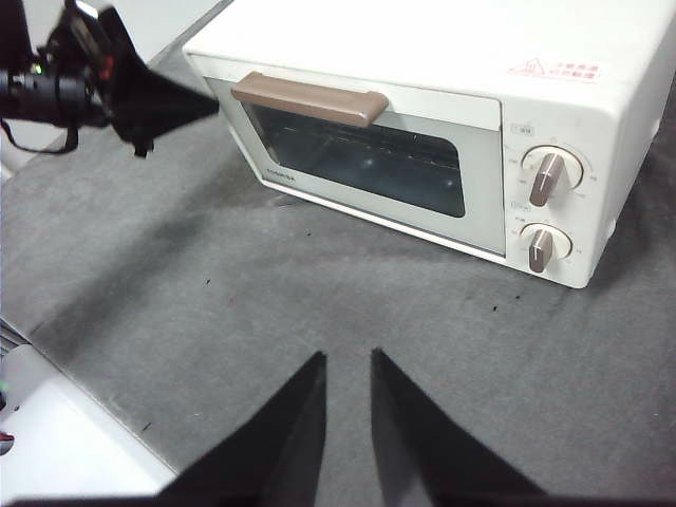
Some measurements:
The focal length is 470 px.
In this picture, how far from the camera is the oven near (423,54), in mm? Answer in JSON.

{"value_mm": 318}

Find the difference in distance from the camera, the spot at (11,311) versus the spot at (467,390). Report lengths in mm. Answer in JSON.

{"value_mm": 199}

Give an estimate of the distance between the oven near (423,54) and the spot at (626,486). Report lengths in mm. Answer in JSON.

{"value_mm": 318}

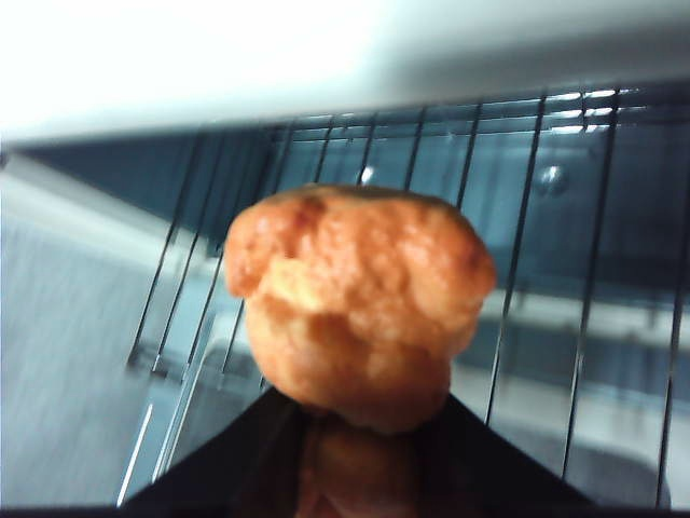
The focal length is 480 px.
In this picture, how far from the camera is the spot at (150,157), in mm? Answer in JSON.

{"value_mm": 250}

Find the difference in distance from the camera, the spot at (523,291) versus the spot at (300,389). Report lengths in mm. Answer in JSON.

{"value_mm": 145}

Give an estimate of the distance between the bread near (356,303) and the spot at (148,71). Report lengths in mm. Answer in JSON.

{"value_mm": 77}

